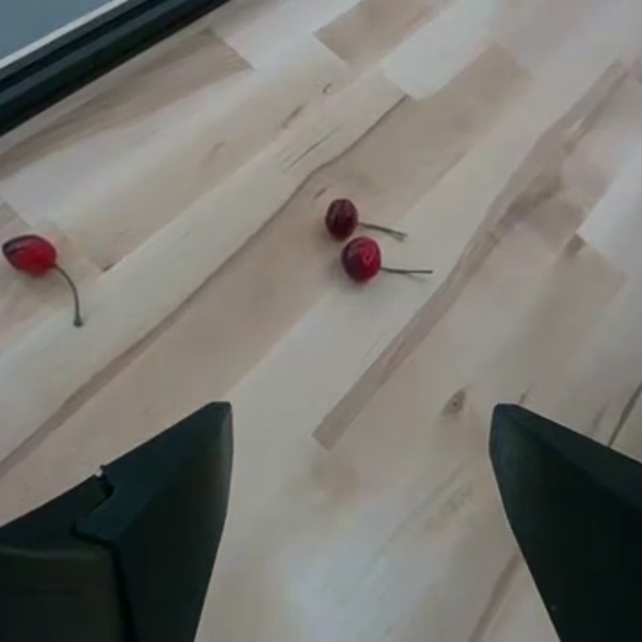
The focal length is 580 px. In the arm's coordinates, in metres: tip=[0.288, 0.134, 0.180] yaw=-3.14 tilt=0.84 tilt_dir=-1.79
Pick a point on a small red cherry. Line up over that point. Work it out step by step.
Small red cherry: at (361, 252)
Where the gripper would land: (244, 538)
Offset right in the image ≈ 0.052 m
Offset up in the image ≈ 0.145 m
Image right, in the arm's axes = (cos(yaw), sin(yaw)) = (cos(-3.14), sin(-3.14)) = (-1.000, -0.002)
Image up, in the arm's axes = (-sin(yaw), cos(yaw)) = (0.002, -1.000)
Move = offset right * image right + offset up * image up = 0.052 * (-1.000, -0.002) + 0.145 * (0.002, -1.000) = (-0.052, -0.145) m
Target = tip + move = (0.288, 0.134) + (-0.052, -0.145) = (0.236, -0.011) m
Distance to move = sqrt((-0.052)^2 + (-0.145)^2) = 0.154 m
Lined up before the move (within 0.02 m)? 0.154 >= 0.02, so no
